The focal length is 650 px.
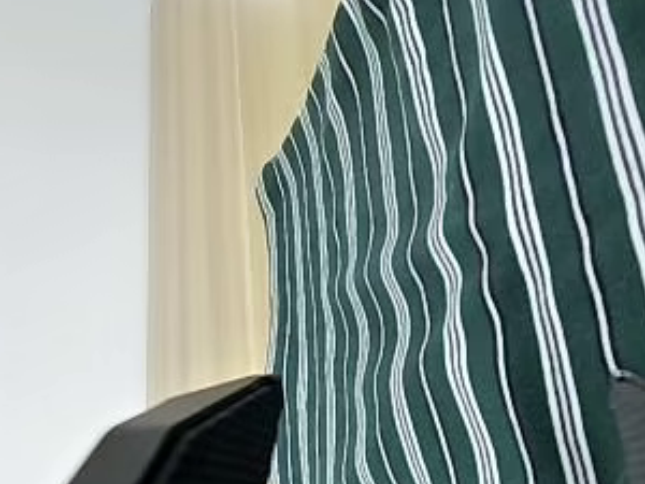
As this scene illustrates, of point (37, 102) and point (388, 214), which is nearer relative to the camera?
point (388, 214)

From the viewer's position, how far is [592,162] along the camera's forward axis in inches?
5.52

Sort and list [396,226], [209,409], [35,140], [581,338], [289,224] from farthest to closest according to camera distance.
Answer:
[35,140] > [289,224] > [396,226] > [581,338] > [209,409]

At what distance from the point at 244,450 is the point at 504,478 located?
9.8 cm

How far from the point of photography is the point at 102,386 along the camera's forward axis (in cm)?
69.7

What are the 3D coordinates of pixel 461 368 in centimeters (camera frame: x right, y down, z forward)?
(3.9, 3.6, 17.9)

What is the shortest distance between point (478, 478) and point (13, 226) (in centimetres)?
67.0

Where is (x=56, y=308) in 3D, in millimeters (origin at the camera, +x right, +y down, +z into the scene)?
(-266, 71, 714)

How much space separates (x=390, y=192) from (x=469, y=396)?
8.6 cm

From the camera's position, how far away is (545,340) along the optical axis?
0.486 ft

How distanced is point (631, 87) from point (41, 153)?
74.1cm

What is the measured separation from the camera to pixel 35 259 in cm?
72.7

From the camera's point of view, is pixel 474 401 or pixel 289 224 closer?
pixel 474 401

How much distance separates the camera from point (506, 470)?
0.516 ft

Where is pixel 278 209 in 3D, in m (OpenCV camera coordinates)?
(-0.022, -0.016, 0.359)

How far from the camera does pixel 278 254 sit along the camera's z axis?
35.2 cm

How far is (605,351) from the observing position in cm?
13.0

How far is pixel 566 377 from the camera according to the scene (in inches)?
5.52

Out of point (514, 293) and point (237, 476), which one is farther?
point (514, 293)

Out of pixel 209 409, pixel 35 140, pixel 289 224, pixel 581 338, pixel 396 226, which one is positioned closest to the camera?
pixel 209 409

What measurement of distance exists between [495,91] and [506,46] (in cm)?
1.2

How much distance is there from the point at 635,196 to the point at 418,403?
0.10 metres

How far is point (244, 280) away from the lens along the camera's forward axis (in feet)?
1.37
